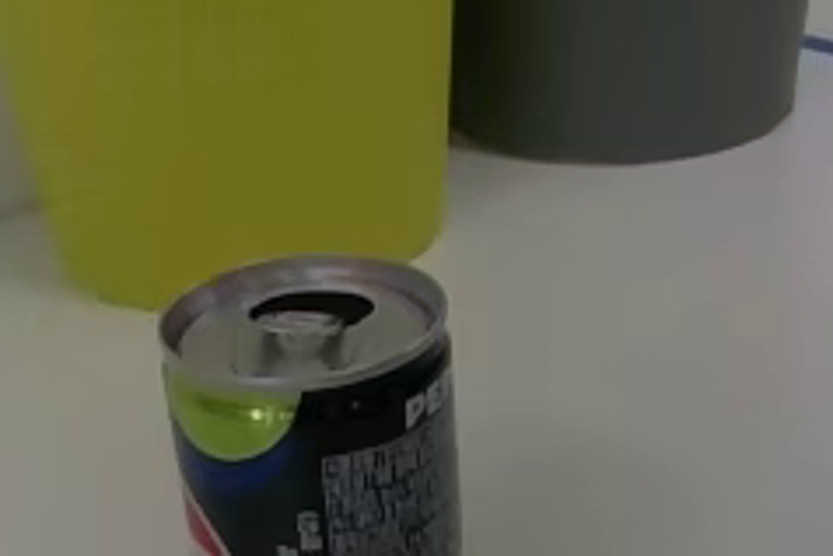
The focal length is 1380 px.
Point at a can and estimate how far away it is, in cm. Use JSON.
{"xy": [316, 442], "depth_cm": 23.5}
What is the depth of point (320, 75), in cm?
46.9
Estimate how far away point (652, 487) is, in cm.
37.0
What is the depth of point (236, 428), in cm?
23.8
